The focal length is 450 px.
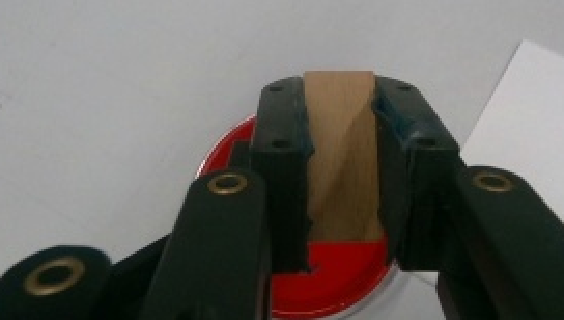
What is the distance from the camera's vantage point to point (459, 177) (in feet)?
0.256

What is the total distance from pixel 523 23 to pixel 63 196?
0.666 ft

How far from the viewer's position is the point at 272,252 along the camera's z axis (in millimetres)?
88

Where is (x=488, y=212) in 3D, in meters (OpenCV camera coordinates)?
(0.033, 0.008, 0.069)

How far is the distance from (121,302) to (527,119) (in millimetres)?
161

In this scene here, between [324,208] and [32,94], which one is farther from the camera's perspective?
[32,94]

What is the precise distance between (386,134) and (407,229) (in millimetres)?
21

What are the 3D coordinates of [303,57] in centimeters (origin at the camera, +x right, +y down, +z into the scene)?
(1.0, -4.4, 19.1)

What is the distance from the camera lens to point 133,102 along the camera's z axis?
0.195m

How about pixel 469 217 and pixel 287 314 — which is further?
pixel 287 314

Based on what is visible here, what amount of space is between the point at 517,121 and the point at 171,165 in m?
0.138

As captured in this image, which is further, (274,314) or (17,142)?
(17,142)

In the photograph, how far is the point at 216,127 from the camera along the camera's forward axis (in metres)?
0.187

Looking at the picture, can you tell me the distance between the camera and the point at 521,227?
0.215ft

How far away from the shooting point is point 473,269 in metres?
0.073

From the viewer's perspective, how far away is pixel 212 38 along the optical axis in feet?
0.657

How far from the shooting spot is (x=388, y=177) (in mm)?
95

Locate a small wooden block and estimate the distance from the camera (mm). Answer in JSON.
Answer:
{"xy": [341, 154], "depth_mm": 104}
